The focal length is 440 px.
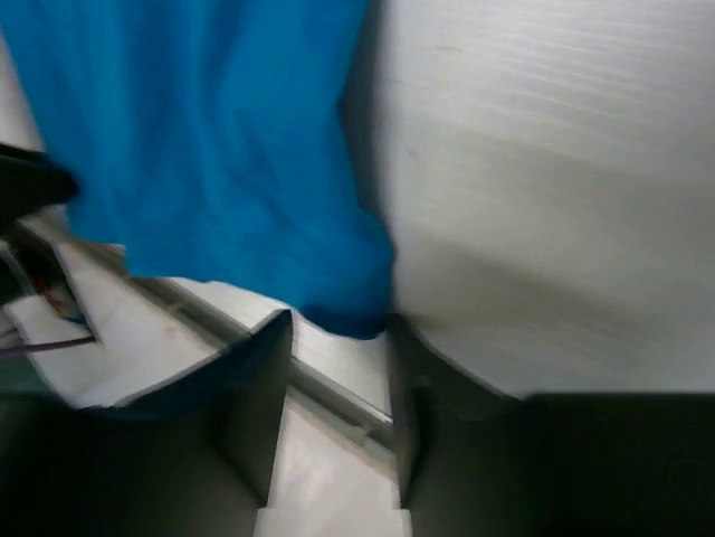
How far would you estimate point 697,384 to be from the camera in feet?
0.33

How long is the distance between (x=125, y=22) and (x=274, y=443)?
13.3 cm

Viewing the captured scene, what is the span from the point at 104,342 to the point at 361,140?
0.39m

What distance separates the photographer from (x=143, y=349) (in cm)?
34.8

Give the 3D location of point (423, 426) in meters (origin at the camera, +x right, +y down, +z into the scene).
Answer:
(0.010, 0.023, 0.067)

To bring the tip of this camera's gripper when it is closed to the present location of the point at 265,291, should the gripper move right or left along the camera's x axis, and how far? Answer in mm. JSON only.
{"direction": "left", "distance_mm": 29}

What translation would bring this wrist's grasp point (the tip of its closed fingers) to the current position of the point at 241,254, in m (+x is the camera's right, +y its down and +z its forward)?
(-0.038, -0.024, 0.016)

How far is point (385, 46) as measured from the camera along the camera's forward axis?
0.10m

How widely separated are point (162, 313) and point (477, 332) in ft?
0.71

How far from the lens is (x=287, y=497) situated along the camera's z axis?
304mm

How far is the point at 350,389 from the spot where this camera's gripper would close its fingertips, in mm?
56

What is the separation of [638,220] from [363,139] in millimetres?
71

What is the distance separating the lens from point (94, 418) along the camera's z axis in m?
0.04

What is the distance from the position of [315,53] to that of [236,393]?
7.7 cm

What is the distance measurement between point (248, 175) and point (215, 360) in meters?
0.07

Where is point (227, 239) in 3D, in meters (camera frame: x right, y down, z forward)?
(-0.050, -0.013, 0.166)

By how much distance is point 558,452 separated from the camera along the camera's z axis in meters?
0.03

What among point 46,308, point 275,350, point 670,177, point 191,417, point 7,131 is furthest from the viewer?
point 46,308

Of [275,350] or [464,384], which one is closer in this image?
[464,384]

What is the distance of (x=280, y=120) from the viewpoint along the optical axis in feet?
0.38

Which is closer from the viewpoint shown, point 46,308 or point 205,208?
point 205,208

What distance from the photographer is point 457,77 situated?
0.10 meters

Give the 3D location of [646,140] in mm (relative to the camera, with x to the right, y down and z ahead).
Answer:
(55, -26, 83)

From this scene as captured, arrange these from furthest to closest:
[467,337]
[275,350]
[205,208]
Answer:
[205,208] → [467,337] → [275,350]

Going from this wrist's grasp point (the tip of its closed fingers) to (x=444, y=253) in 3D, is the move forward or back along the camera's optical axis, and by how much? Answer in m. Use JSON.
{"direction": "back", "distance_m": 0.024}

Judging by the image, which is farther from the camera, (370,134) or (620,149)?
(370,134)

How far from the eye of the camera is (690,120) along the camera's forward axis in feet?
0.25
